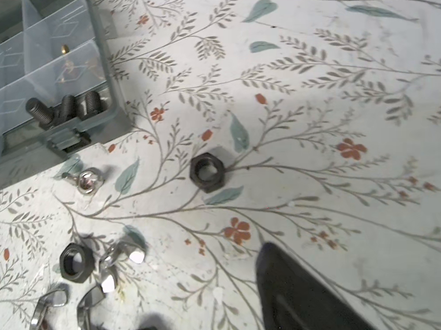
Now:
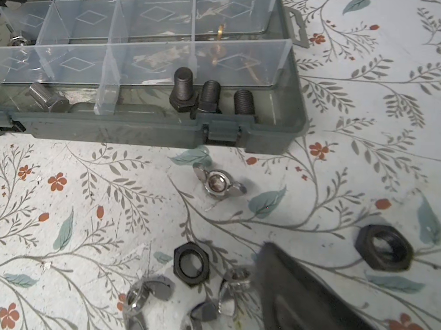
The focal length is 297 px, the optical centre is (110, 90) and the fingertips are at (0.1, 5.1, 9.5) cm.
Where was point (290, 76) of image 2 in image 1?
[108, 67]
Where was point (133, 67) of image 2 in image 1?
[3, 114]
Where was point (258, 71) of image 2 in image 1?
[98, 71]
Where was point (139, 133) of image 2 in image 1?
[25, 167]
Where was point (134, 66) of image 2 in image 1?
[3, 113]
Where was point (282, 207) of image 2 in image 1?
[138, 175]
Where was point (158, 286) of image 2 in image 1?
[55, 295]
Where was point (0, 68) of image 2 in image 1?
out of view
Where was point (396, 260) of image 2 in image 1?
[217, 178]
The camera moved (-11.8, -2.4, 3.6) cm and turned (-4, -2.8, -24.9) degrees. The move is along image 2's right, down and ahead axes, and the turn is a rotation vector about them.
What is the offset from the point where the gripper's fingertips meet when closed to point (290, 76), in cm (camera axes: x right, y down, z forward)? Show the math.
In image 1: (108, 67)
Lens distortion: small
With the camera's turn undone = (108, 67) rotated by (4, 2.8, 24.9) degrees = (137, 51)
Disparity in x = 137 - 290 = -153 px
Pixels from centre = 137 - 110 = 27 px
Depth = (focal length × move right - pixels from centre × move ahead) / disparity = (297 × (-11.8) - 27 × 3.6) / (-153) = (-3504.6 - 97.2) / (-153) = -3601.8 / (-153) = 23.5 cm
Right of the camera = (x - centre x) × depth / focal length = (290 - 110) × 23.5 / 297 = 14.2 cm
Down from the camera = (y - centre y) × depth / focal length = (76 - 90) × 23.5 / 297 = -1.1 cm
From the fingertips = (right, down, depth) - fingertips = (14.2, -1.1, 23.5) - (0.1, 5.1, 9.5) = (14.1, -6.2, 14.0) cm
Between the fingers? no
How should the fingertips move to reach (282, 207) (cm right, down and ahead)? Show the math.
In image 1: (138, 175)
Lens distortion: small
With the camera's turn undone = (138, 175) rotated by (4, 2.8, 24.9) degrees = (118, 161)
Disparity in x = 118 - 282 = -164 px
Pixels from centre = 118 - 110 = 8 px
Depth = (focal length × move right - pixels from centre × move ahead) / disparity = (297 × (-11.8) - 8 × 3.6) / (-164) = (-3504.6 - 28.8) / (-164) = -3533.4 / (-164) = 21.5 cm
Right of the camera ≈ 12.4 cm
Down from the camera ≈ 7.9 cm
From the fingertips = (right, down, depth) - fingertips = (12.4, 7.9, 21.5) - (0.1, 5.1, 9.5) = (12.3, 2.8, 12.0) cm
Between the fingers? no
